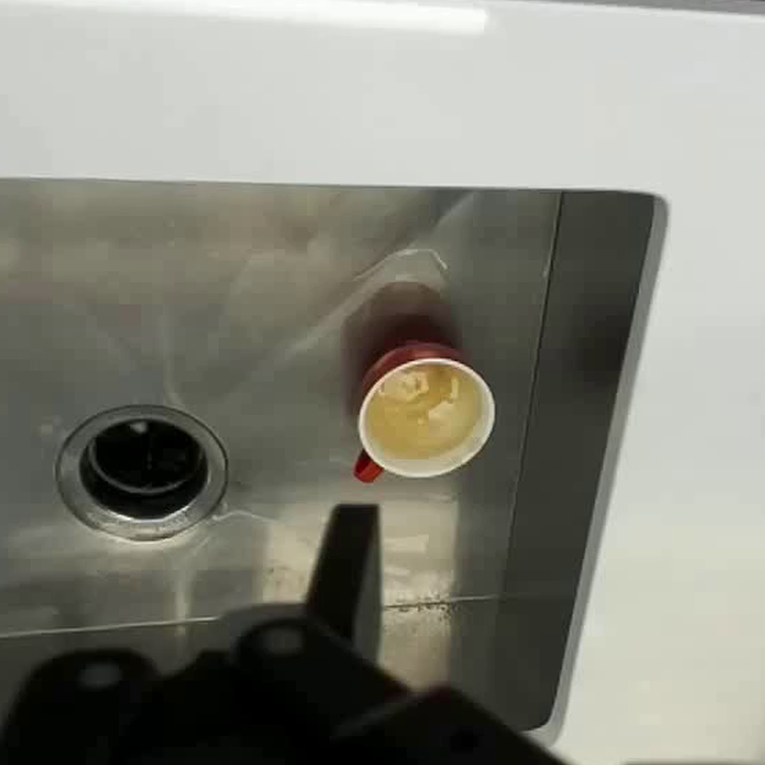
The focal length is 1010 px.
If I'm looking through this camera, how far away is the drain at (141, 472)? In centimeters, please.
72.8 centimeters from the camera.
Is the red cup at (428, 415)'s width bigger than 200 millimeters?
No.
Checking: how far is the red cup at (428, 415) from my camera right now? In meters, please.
I'd estimate 0.716 meters.
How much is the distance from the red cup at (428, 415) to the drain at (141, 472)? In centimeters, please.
The distance is about 21.0 centimeters.
